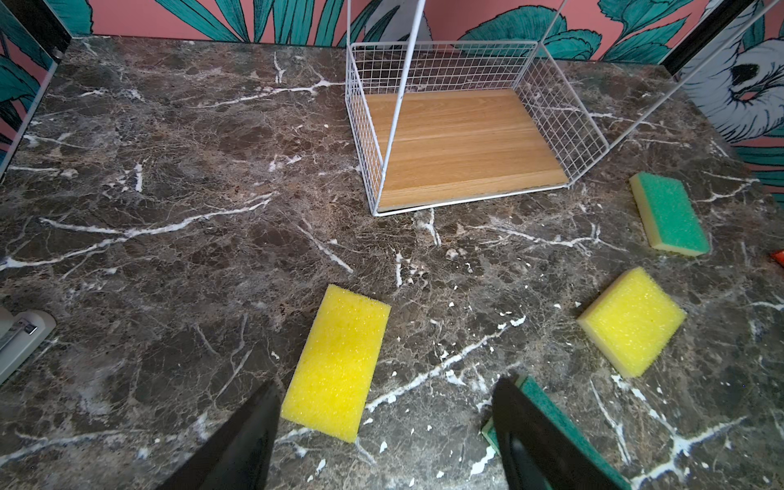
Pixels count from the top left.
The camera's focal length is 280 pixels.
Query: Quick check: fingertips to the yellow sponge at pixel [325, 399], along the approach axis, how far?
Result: Approx. 9.5cm.
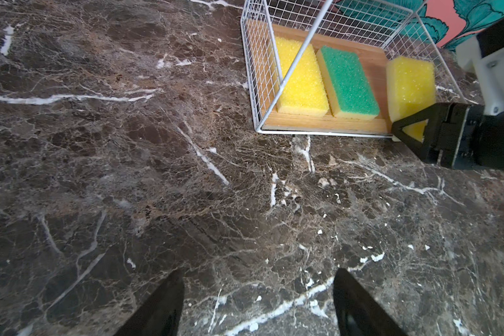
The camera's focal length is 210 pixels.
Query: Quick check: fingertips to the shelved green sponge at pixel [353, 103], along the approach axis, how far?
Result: Approx. 24.3cm.
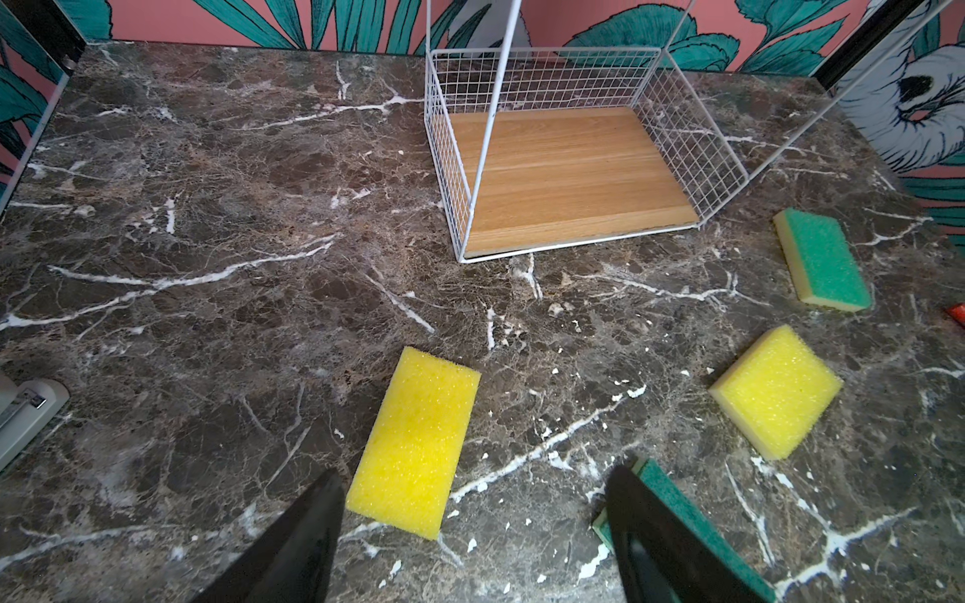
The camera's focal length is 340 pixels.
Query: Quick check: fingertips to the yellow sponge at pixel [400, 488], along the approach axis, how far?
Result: Approx. 9.5cm.
